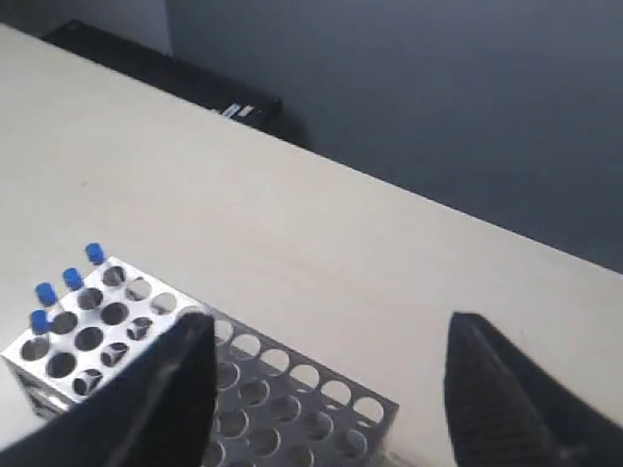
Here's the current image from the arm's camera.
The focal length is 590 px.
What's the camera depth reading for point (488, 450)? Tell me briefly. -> Looks like 9.6 cm.
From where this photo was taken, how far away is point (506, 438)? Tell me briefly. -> Looks like 8.8 cm.
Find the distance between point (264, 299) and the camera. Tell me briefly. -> 59.1 cm from the camera.
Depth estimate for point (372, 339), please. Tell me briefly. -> 56.4 cm or so.
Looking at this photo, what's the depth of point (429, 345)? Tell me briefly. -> Roughly 56.3 cm.
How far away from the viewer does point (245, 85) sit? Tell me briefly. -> Roughly 112.9 cm from the viewpoint.
